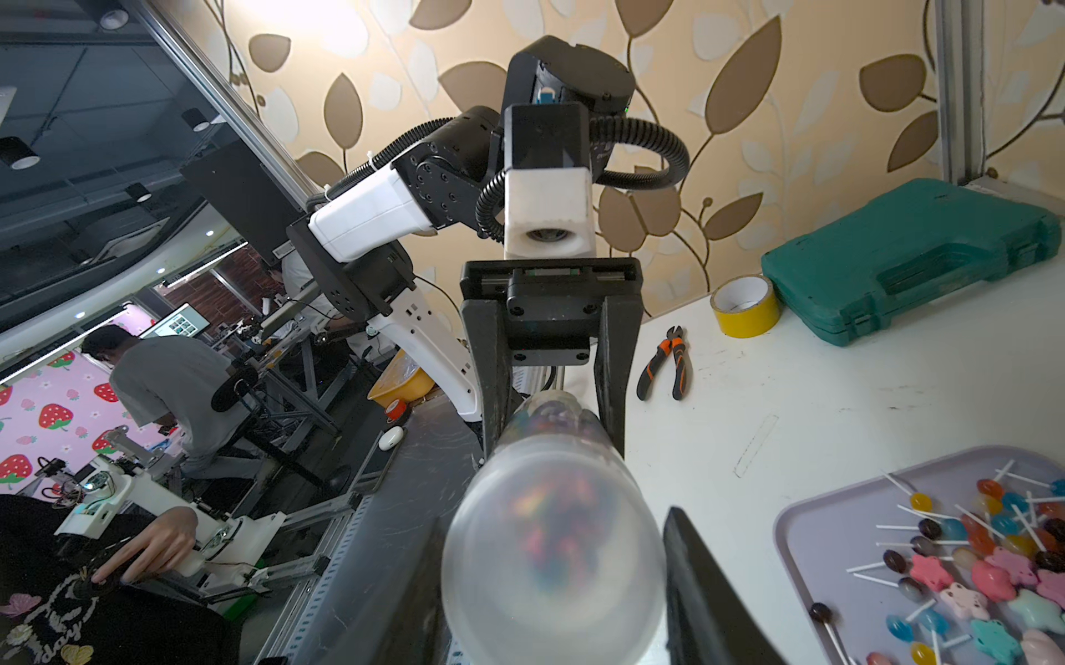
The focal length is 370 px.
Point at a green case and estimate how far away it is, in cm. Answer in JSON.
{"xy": [937, 236], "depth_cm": 44.7}
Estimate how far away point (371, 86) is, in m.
0.652
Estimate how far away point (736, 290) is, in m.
0.599
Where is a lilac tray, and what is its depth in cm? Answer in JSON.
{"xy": [826, 530], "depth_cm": 34.7}
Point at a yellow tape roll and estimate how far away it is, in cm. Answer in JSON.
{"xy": [745, 306], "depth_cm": 58.8}
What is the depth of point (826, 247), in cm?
52.9
